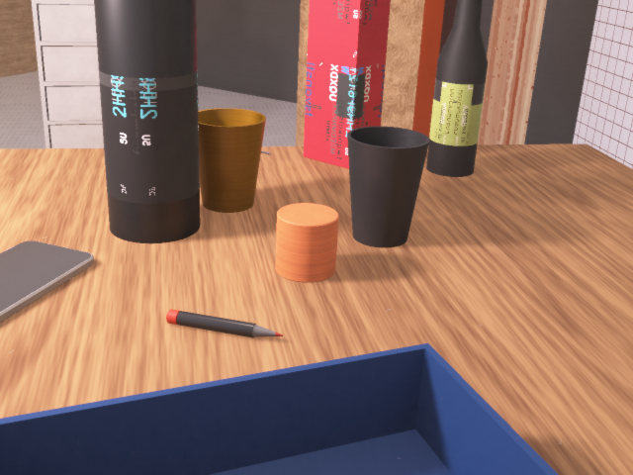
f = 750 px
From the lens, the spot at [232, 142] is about 0.750 m away.
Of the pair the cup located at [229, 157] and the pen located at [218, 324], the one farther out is the cup.
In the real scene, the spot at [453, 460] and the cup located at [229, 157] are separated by 0.427 m, point to point.
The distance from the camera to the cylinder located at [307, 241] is 0.629 m.
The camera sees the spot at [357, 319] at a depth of 0.590 m.
